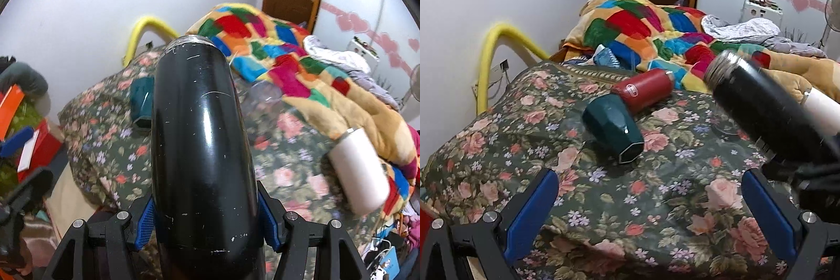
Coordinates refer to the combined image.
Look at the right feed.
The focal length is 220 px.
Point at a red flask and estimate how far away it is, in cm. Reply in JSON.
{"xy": [644, 91], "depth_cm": 37.8}
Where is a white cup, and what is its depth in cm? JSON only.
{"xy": [828, 114], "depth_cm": 31.4}
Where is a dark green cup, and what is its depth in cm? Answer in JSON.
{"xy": [614, 128], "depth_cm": 28.9}
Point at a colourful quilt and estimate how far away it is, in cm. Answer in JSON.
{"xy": [668, 36], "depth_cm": 93.7}
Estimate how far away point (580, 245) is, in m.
0.22
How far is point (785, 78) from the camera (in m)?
0.66
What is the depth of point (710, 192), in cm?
27.8
